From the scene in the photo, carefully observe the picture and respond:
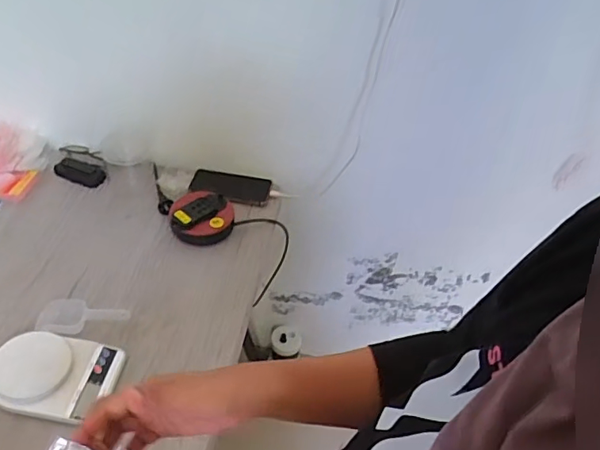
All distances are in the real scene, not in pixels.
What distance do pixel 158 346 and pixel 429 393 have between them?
0.59m

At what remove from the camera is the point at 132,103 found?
993 mm

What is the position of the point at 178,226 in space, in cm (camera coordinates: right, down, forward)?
(-22.3, 0.4, 95.8)

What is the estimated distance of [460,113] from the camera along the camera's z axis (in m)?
0.99

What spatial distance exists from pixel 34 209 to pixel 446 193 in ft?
2.74

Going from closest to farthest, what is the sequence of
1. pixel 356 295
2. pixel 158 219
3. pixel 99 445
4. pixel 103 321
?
pixel 99 445
pixel 103 321
pixel 158 219
pixel 356 295

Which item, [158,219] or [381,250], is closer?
[158,219]

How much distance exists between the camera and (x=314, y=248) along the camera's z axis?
128.0 cm

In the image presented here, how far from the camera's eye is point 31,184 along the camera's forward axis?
1.05m

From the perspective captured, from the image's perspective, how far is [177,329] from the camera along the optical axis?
84.0 cm

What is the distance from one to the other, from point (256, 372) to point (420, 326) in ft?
3.39

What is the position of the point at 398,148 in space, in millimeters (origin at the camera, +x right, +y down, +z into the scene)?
(182, -141, 1035)

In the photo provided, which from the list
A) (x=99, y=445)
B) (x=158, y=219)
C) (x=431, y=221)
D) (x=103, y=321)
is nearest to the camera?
(x=99, y=445)

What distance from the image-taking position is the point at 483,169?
3.586 feet

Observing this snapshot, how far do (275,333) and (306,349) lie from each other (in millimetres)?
121

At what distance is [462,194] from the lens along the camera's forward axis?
113.5 cm

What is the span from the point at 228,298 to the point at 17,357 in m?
0.34

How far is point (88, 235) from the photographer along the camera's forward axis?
101.2 centimetres

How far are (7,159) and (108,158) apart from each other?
0.21m

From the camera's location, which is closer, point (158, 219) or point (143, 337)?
point (143, 337)

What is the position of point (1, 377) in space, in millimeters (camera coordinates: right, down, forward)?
(-418, 213, 692)

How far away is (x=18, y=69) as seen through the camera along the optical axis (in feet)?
3.00

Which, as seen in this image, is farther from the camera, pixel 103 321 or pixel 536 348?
pixel 103 321
